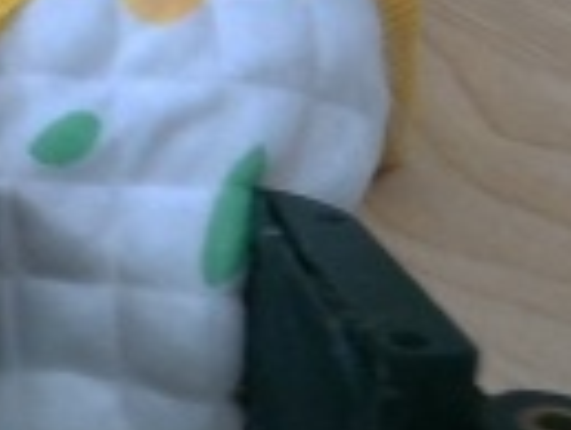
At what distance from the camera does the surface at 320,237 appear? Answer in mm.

92

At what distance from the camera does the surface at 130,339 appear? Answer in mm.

94

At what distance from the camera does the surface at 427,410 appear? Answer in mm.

75

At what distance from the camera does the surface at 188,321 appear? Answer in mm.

94

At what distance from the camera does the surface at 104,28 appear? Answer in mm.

115

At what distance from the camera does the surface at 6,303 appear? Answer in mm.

92

